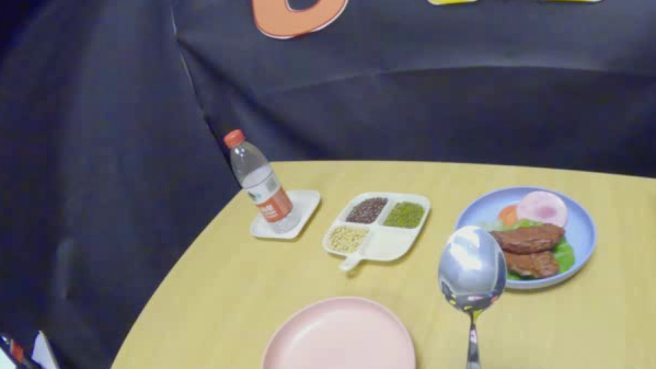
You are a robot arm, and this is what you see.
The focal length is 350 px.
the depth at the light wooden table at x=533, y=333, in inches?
Somewhere near 12.5in.
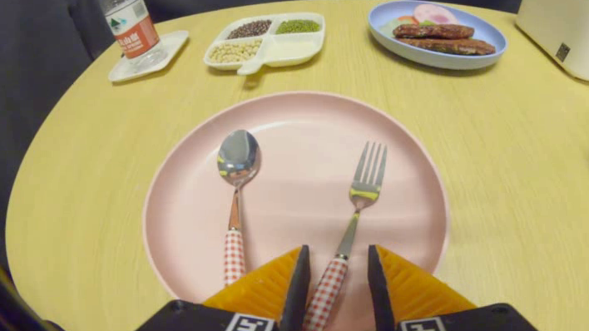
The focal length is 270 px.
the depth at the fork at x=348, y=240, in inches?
Somewhere near 6.5in.
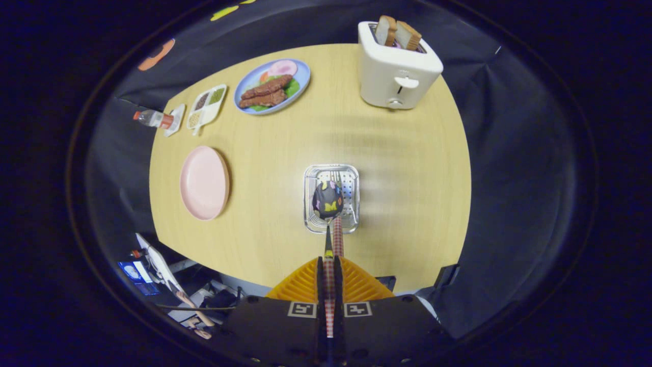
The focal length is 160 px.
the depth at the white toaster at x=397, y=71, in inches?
Somewhere near 6.5in.
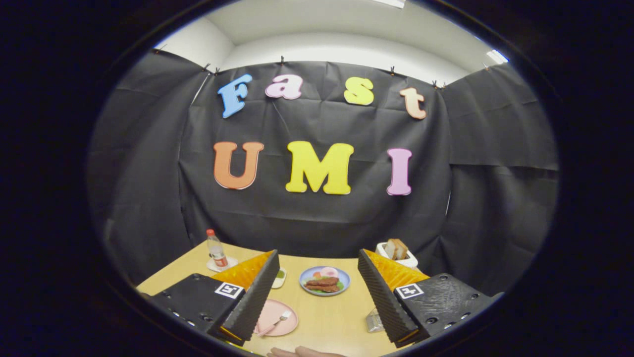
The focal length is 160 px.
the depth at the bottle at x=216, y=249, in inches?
Somewhere near 18.7in.
